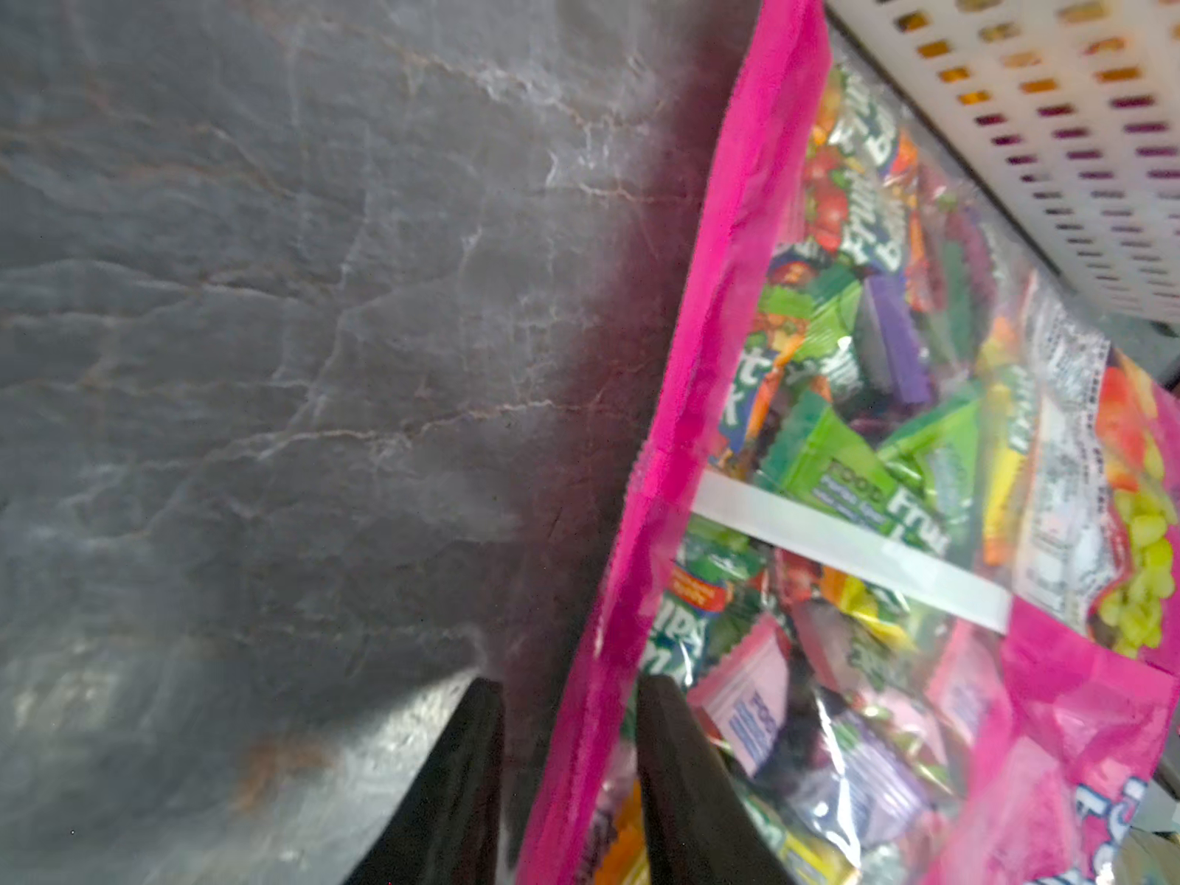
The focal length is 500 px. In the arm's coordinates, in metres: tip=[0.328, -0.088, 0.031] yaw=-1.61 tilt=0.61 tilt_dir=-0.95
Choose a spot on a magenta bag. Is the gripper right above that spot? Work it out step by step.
Magenta bag: pixel (1051, 548)
Going straight down, the gripper lands at: (525, 661)
Error right in the image ≈ 0.171 m
Error up in the image ≈ 0.007 m
Image right, in the arm's axes = (cos(yaw), sin(yaw)) = (cos(-1.61), sin(-1.61)) = (-0.039, -0.999)
Image up, in the arm's axes = (-sin(yaw), cos(yaw)) = (0.999, -0.039)
Move = error right × image right + error up × image up = 0.171 × (-0.039, -0.999) + 0.007 × (0.999, -0.039) = (0.000, -0.171) m
New position = tip + move = (0.328, -0.088) + (0.000, -0.171) = (0.328, -0.259) m
Length of the move = √(0.000² + (-0.171)²) = 0.171 m
Lined up (within 0.02 m)? 0.171 ≥ 0.02, so no
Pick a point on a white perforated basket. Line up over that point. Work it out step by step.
White perforated basket: pixel (1099, 102)
Going straight down, the gripper lands at: (525, 661)
Error right in the image ≈ 0.116 m
Error up in the image ≈ 0.116 m
Image right, in the arm's axes = (cos(yaw), sin(yaw)) = (cos(-1.61), sin(-1.61)) = (-0.039, -0.999)
Image up, in the arm's axes = (-sin(yaw), cos(yaw)) = (0.999, -0.039)
Move = error right × image right + error up × image up = 0.116 × (-0.039, -0.999) + 0.116 × (0.999, -0.039) = (0.111, -0.120) m
New position = tip + move = (0.328, -0.088) + (0.111, -0.120) = (0.439, -0.208) m
Length of the move = √(0.111² + (-0.120)²) = 0.163 m
Already lined up (within 0.02 m)? 0.163 ≥ 0.02, so no
